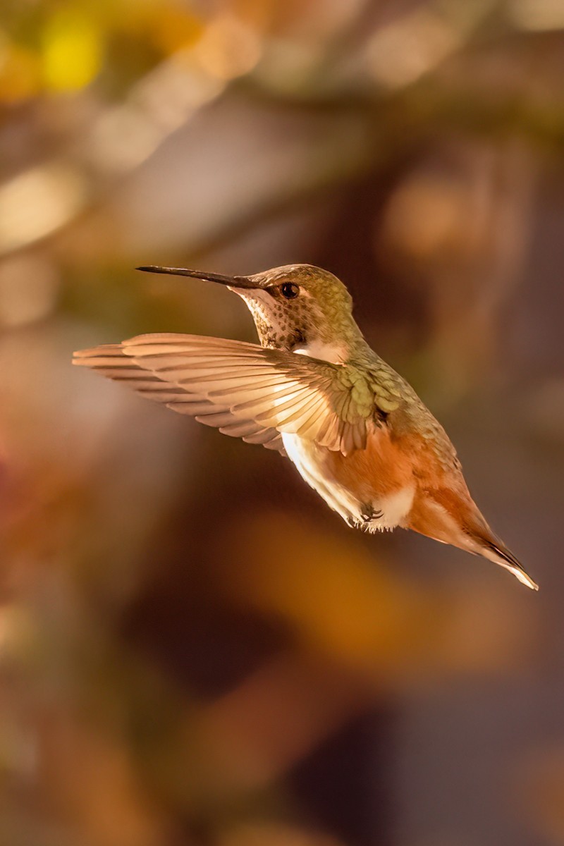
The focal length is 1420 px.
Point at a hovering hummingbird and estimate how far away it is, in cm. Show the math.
Pixel: (314, 406)
Endpoints: (141, 267), (537, 589)
Apparent size = √((537 − 141)² + (589 − 267)²) = 510 px
Real size ≈ 8.3 cm
Distance = focal length × real size / apparent size = 1420 × 8.3 / 510 = 23.1 cm
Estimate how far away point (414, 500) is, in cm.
25.0
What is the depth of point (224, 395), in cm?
21.0
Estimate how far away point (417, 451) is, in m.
0.254
